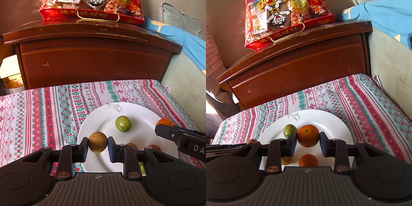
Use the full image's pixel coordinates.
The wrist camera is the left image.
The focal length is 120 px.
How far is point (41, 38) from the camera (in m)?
0.19
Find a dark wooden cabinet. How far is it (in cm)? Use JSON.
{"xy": [92, 53], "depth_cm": 26.1}
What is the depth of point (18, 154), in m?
0.17
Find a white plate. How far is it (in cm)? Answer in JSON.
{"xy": [140, 112], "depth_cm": 26.6}
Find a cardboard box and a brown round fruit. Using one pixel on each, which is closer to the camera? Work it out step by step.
Cardboard box: at (10, 72), depth ≈ 33.1 cm
Brown round fruit: at (98, 141), depth ≈ 13.8 cm
Depths: 13.8 < 33.1
Closer: brown round fruit
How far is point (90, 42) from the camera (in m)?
0.24
